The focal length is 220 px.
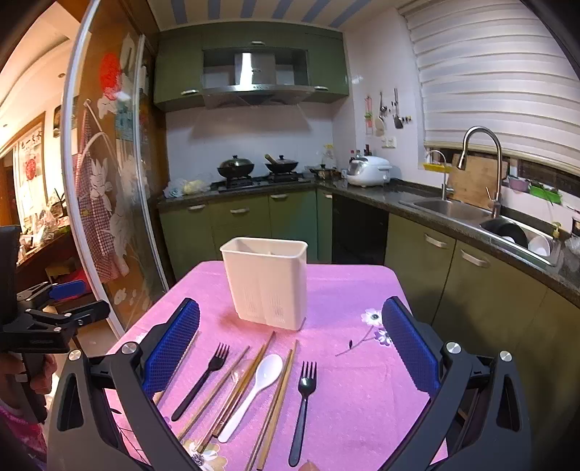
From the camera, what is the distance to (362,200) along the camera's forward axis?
3.844 ft

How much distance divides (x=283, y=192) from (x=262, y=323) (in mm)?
1428

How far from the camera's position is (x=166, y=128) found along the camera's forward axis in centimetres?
175.5

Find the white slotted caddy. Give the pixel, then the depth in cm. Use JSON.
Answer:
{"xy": [266, 283], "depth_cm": 36.4}

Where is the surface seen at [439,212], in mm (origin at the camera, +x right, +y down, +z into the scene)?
(703, -127, 861)

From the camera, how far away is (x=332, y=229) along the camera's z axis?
163.6 cm

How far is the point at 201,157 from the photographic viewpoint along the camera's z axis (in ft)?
6.40

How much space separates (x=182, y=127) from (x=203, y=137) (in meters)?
0.25

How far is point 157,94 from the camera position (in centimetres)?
130.3

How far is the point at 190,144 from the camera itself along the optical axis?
188.4 centimetres

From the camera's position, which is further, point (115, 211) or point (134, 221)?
point (134, 221)

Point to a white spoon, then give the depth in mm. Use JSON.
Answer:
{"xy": [254, 391], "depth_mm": 265}

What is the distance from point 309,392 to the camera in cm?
26.4

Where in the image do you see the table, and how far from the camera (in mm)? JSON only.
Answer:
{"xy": [363, 391], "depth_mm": 253}

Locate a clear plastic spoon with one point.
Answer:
(234,379)

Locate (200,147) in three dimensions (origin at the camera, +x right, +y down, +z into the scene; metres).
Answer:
(-0.847, -0.893, 1.920)

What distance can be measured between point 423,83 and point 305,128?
4.336 feet

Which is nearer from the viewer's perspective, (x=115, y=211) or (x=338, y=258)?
(x=115, y=211)

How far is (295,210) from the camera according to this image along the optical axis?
1814 millimetres

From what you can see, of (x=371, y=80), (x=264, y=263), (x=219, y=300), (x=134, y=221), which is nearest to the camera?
(x=264, y=263)

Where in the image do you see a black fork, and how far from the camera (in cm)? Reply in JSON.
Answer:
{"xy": [201, 382], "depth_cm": 27.7}

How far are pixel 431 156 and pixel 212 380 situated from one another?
67.57 inches
